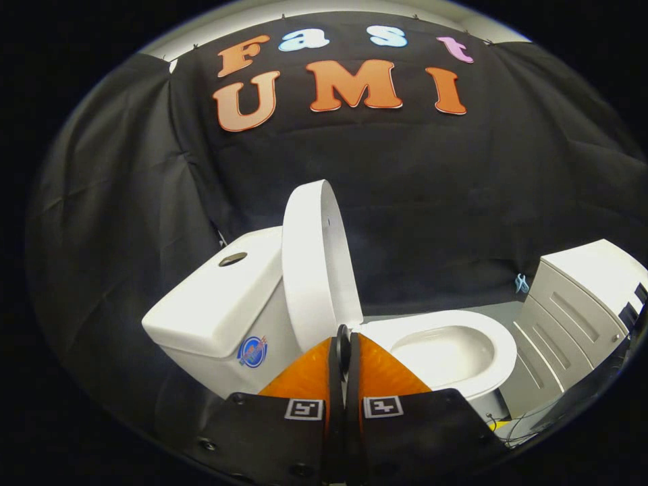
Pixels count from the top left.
> I'd like to know the distance between the tank at column 213, row 304 and the black cloth wall at column 446, row 182. Use millimetres. Digits only.
1011
> The round flush button at column 233, row 259 or the tank at column 213, row 304, farther from camera?
round flush button
> How big is the depth gap between the point at column 182, row 144 and the point at column 490, row 388 in millimetres? Digits only.
570
> Distance from the point at column 490, row 388 to the round flush button at column 233, row 259 in millimetres? Digits only.
585
> What's the distance from my viewpoint to the black cloth wall at column 446, row 182 in millimetres? Digits only.
857
> Report the depth value at the point at column 171, row 327. Use millimetres. Digits only.
168
> dist the point at column 203, row 246 to the point at column 273, row 347 in millimetres? Digits only.
844
> How far into the scene is the point at column 518, row 278, counting from the camera in millimetres? Digits only.
987
